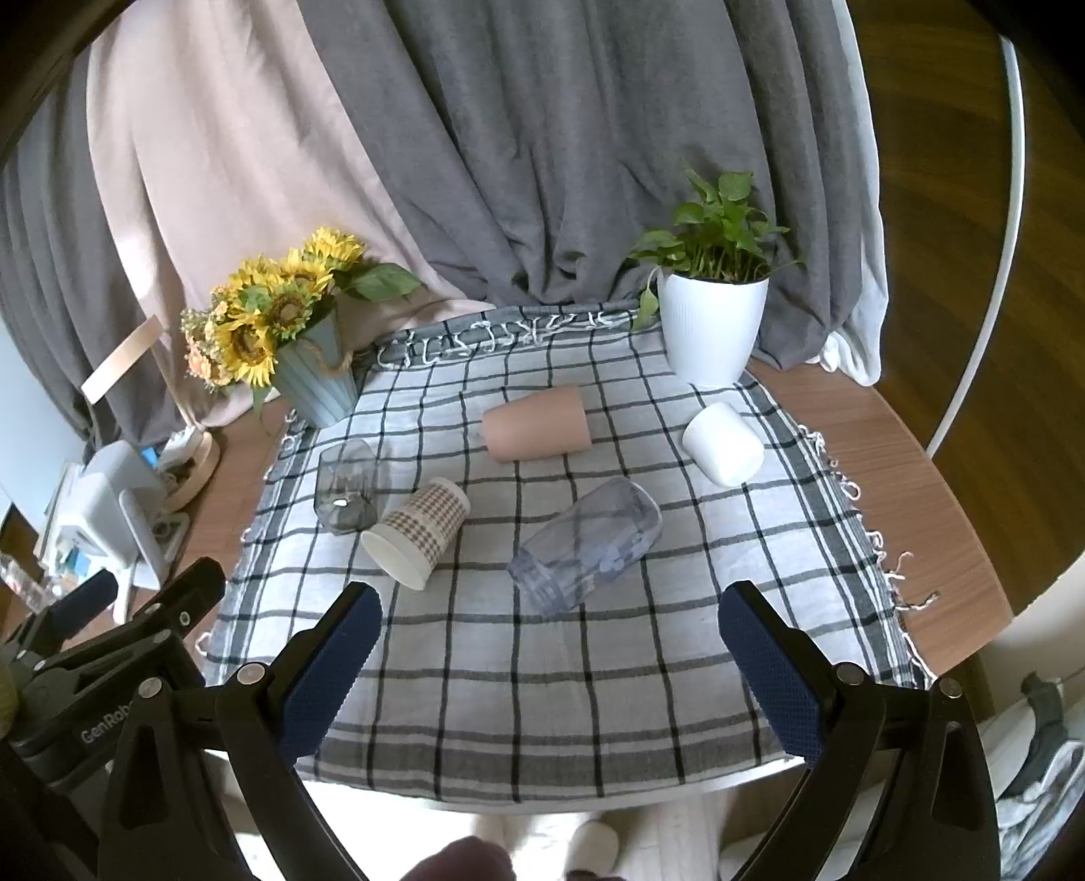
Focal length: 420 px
Which direction, right or left from the camera's perspective, does the small white cup @ column 725, row 448 travel if someone pushes it directly toward the tan cup @ column 544, row 423? -> left
Suppose the small white cup @ column 725, row 448 leans over sideways onto the patterned paper cup @ column 412, row 537. Which side of the small white cup @ column 725, row 448 should be propped, right or left, camera's view? -> left
With the least rotation, the arm should get the white plant pot @ column 710, row 319 off the edge of the image. Should the camera yaw right or left? -> left
